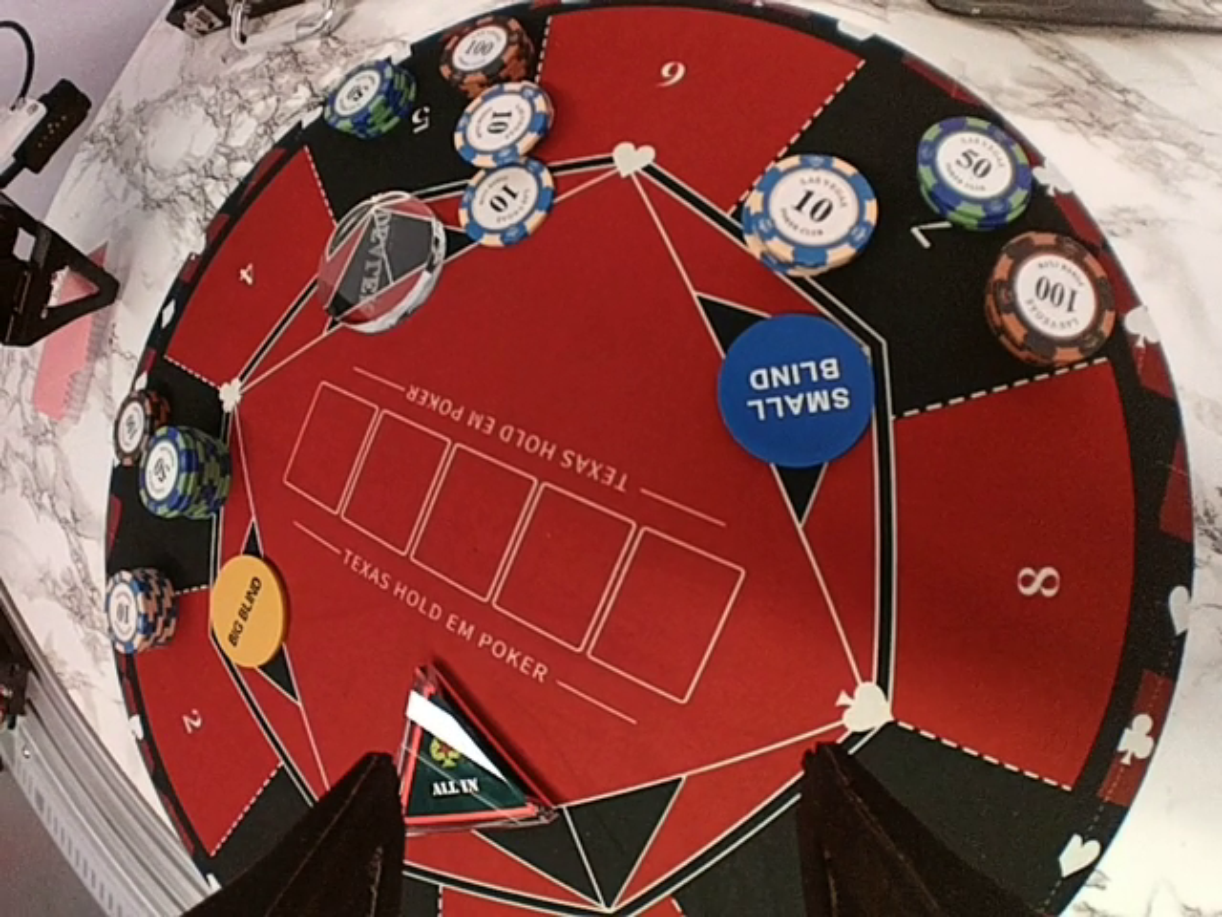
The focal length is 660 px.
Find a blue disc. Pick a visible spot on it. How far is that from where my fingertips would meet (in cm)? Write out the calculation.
Where the fingertips would meet: at (602, 787), depth ≈ 9.4 cm
Blue disc: at (795, 386), depth ≈ 19.4 cm
Ahead = object depth − fingertip depth = 19.4 − 9.4 = 10.0 cm
Right of the fingertips ≈ 6.0 cm
Down from the fingertips ≈ -7.2 cm
Straight-line distance = √(ahead² + right² + down²) = √(10.0² + 6.0² + (-7.2)²) = 13.7 cm
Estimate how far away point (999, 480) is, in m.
0.172
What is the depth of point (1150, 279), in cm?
16.3
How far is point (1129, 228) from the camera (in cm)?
16.8
